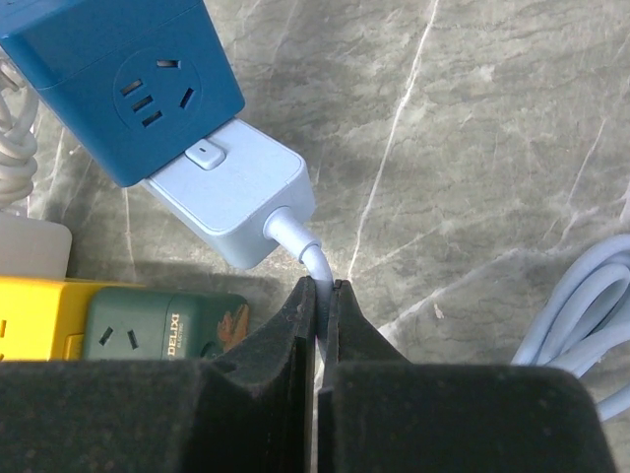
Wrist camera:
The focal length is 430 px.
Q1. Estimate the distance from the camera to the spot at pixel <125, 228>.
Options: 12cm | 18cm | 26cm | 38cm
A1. 26cm

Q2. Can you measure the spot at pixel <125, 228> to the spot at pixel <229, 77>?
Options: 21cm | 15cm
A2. 15cm

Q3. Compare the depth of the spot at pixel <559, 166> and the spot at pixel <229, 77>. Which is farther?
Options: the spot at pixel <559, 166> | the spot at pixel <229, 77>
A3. the spot at pixel <559, 166>

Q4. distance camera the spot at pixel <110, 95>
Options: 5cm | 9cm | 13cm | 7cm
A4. 13cm

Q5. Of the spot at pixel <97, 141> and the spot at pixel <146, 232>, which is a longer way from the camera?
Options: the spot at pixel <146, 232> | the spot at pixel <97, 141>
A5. the spot at pixel <146, 232>

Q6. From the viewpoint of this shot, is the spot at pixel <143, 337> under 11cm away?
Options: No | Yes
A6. No

